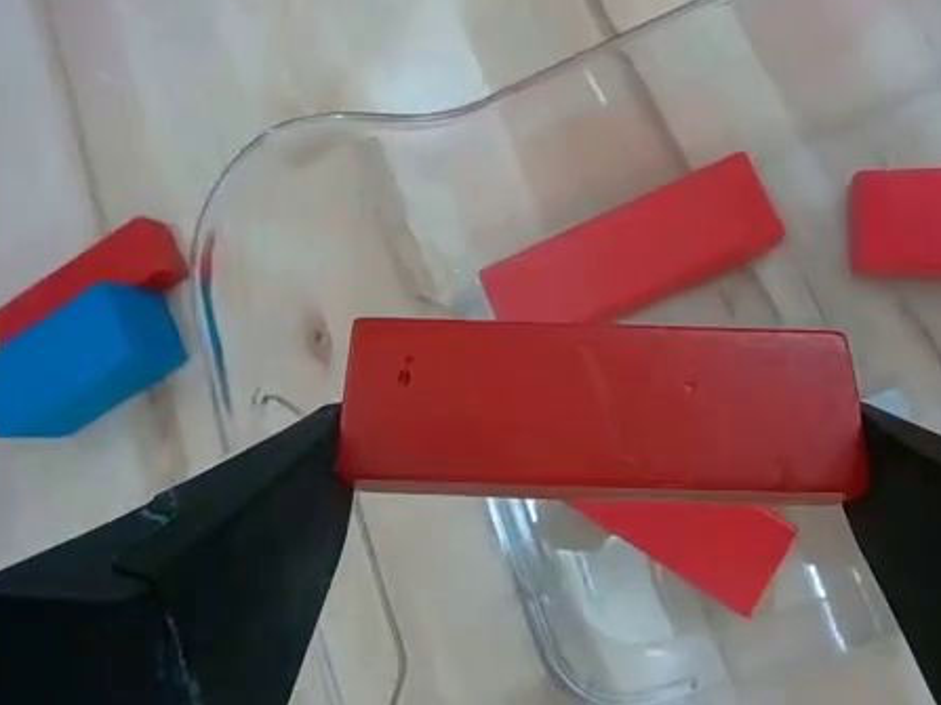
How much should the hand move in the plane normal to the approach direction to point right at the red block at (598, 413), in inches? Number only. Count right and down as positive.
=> [-0.1, -0.4]
